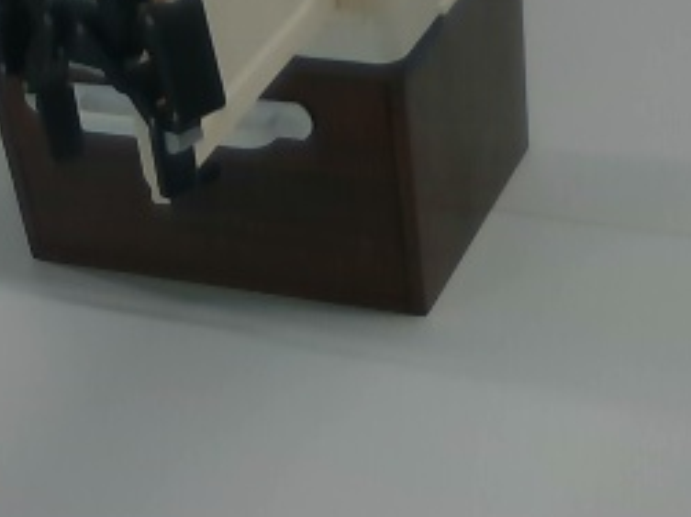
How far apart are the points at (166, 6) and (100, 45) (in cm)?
4.7
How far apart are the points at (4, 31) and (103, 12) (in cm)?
9.0
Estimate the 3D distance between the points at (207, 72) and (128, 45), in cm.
4.3
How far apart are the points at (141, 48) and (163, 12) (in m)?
0.049
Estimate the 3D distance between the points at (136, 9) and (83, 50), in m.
0.047
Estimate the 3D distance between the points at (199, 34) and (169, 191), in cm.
8.3
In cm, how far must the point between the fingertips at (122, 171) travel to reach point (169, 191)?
5.1
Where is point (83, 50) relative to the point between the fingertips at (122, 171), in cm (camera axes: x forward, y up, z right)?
-4.1, 5.7, -1.5
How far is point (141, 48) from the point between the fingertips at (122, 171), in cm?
7.7
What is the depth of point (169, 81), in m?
0.780
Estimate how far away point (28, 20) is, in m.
0.871
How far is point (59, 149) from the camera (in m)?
0.886
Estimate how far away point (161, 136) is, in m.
0.809
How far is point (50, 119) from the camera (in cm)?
87.8
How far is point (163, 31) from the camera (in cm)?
76.8
